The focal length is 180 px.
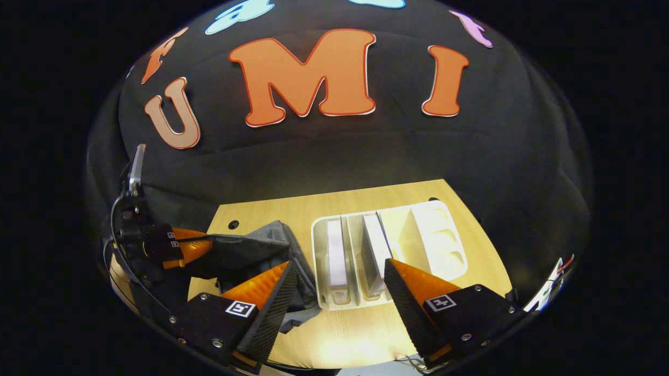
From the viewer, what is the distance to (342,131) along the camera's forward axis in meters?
0.50

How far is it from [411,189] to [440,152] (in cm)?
23.5

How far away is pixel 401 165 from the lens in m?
0.65

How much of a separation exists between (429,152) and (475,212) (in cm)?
65.3

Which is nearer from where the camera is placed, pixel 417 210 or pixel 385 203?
pixel 417 210

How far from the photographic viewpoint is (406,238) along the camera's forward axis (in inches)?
17.95

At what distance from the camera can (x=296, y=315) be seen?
0.31m

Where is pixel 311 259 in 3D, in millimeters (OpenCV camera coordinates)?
(-72, 254, 495)

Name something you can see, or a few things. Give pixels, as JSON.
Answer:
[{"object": "bag", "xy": [267, 245]}, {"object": "wooden table", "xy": [337, 332]}]

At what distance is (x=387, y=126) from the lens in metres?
0.50

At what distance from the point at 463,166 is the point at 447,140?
25.3 cm

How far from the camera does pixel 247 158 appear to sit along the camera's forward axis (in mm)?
533

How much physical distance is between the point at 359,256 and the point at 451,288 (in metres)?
0.45

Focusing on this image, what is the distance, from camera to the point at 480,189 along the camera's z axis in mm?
727

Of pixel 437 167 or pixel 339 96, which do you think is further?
pixel 437 167

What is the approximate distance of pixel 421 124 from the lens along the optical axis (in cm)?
49.7

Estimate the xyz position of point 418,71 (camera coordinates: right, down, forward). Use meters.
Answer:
(0.236, -0.376, 0.341)

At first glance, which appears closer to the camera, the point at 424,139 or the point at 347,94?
the point at 347,94
